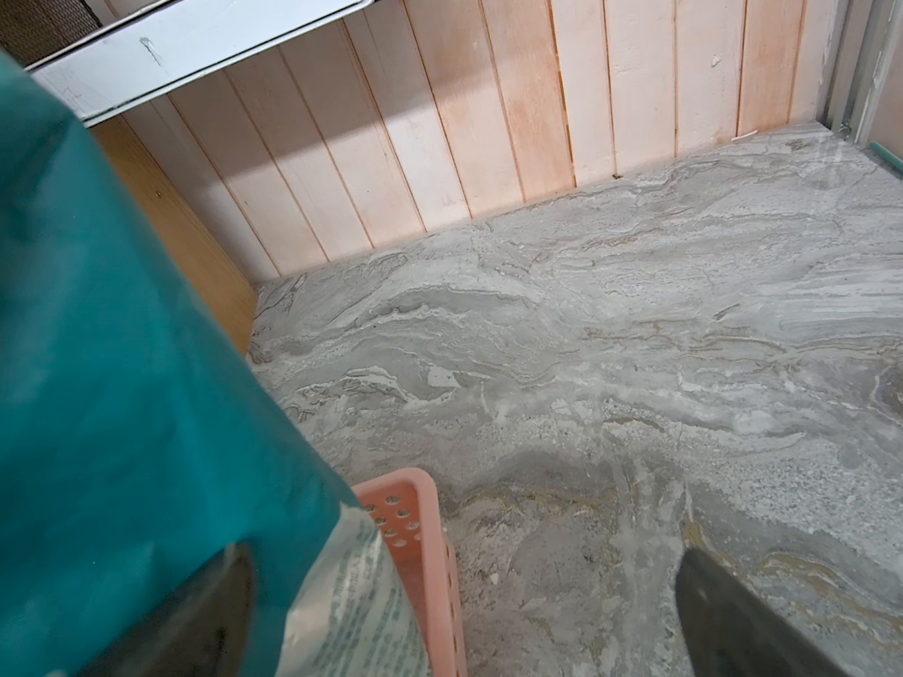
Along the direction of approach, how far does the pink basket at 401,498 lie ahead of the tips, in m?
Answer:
About 0.131m along the axis.
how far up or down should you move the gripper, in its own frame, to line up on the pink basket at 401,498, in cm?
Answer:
Move 12.1cm down.
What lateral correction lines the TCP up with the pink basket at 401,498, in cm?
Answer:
3.8cm left, more or less.
